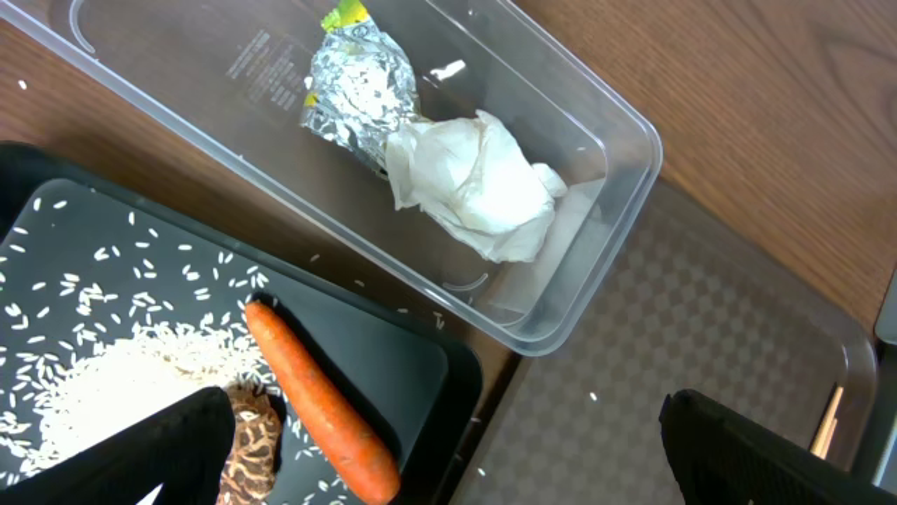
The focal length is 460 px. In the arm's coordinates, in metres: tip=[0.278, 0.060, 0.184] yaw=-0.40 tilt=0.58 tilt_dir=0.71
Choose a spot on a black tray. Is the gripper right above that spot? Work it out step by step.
Black tray: at (362, 335)
Going straight down, the gripper lands at: (360, 322)
Error right in the image ≈ 0.000 m
Error up in the image ≈ -0.009 m
Image right, in the arm's axes = (cos(yaw), sin(yaw)) = (cos(-0.40), sin(-0.40)) = (0.921, -0.389)
Image up, in the arm's axes = (-sin(yaw), cos(yaw)) = (0.389, 0.921)
Move = error right × image right + error up × image up = 0.000 × (0.921, -0.389) + (-0.009) × (0.389, 0.921) = (-0.004, -0.008) m
New position = tip + move = (0.278, 0.060) + (-0.004, -0.008) = (0.274, 0.052) m
Length of the move = √((-0.004)² + (-0.008)²) = 0.009 m
Lined up (within 0.02 m)? 0.009 < 0.02, so yes
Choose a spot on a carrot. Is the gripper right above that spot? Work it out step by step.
Carrot: at (359, 456)
Going straight down, the gripper lands at: (360, 322)
Error right in the image ≈ -0.002 m
Error up in the image ≈ -0.072 m
Image right, in the arm's axes = (cos(yaw), sin(yaw)) = (cos(-0.40), sin(-0.40)) = (0.921, -0.389)
Image up, in the arm's axes = (-sin(yaw), cos(yaw)) = (0.389, 0.921)
Move = error right × image right + error up × image up = -0.002 × (0.921, -0.389) + (-0.072) × (0.389, 0.921) = (-0.030, -0.066) m
New position = tip + move = (0.278, 0.060) + (-0.030, -0.066) = (0.248, -0.006) m
Length of the move = √((-0.030)² + (-0.066)²) = 0.072 m
Lined up (within 0.02 m)? 0.072 ≥ 0.02, so no
